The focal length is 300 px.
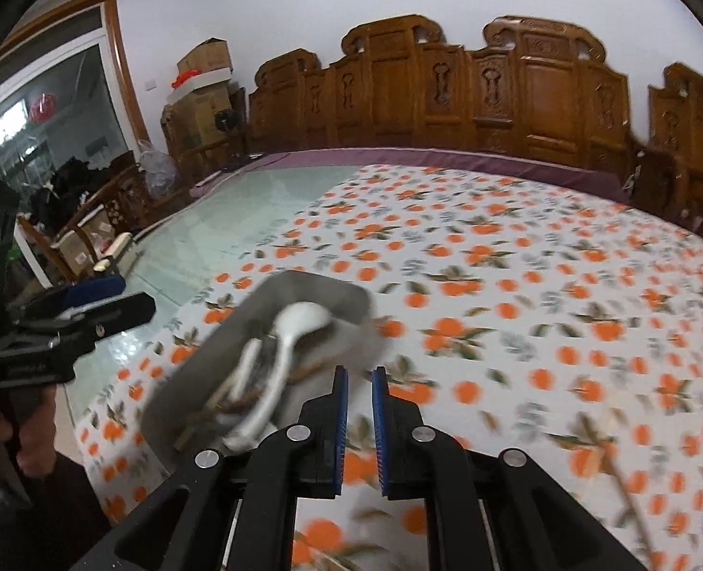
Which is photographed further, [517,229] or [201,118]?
[201,118]

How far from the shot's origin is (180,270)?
48.5cm

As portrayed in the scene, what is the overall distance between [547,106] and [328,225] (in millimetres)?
1054

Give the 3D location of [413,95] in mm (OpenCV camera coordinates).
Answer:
(272, -862, 1106)

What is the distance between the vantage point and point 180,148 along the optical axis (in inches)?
62.06

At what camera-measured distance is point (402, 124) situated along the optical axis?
3.937ft

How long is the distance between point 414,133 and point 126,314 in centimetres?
133.3

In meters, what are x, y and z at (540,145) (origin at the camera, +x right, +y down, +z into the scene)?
(0.732, -0.564, 0.890)

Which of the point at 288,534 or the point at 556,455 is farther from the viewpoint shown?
the point at 556,455

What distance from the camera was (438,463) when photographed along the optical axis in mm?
64

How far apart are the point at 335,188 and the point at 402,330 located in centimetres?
41.7

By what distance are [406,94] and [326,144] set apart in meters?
0.535

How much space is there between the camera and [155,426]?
0.615 feet

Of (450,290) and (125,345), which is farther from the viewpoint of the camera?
(125,345)

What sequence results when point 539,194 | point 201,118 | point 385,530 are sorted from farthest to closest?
1. point 201,118
2. point 539,194
3. point 385,530

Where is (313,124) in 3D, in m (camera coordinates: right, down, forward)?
(-0.213, -0.905, 1.468)

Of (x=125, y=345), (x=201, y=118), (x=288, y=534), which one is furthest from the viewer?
(x=201, y=118)

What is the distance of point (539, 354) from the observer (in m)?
0.217

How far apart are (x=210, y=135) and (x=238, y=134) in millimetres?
186

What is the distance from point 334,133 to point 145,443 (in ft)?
5.095

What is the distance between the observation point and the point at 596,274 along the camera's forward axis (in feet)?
0.896

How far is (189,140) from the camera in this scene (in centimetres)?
160.3

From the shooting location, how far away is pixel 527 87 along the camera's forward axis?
32.05 inches
